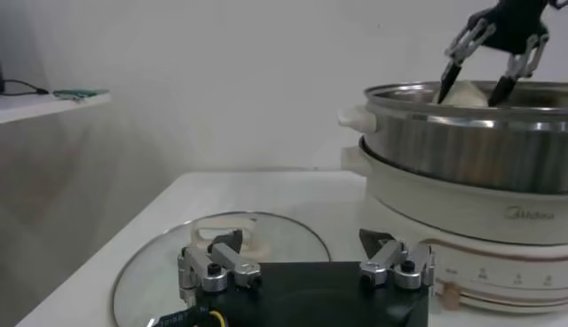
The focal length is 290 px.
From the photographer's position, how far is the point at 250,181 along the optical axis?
0.676 metres

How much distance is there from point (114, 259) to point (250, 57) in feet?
1.557

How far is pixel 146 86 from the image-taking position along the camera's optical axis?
2.246 feet

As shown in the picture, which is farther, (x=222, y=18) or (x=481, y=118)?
(x=222, y=18)

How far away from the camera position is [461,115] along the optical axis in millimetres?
262

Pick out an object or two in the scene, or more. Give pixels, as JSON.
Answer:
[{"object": "cover", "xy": [267, 238]}]

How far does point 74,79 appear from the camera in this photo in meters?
0.688

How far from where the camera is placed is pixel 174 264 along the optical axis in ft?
1.335

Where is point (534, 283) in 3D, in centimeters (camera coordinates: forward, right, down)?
(28.3, 24.5, 11.2)

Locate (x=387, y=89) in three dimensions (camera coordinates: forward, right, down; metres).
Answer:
(0.459, 0.162, -0.124)

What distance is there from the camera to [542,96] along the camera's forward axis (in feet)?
1.388

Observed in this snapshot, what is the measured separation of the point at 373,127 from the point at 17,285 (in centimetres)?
118.9

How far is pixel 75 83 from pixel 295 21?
0.534 m

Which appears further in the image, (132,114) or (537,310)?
(132,114)

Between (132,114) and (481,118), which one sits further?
(132,114)

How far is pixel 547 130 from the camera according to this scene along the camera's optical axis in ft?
0.778

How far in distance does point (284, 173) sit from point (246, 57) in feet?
0.921

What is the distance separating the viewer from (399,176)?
1.044ft
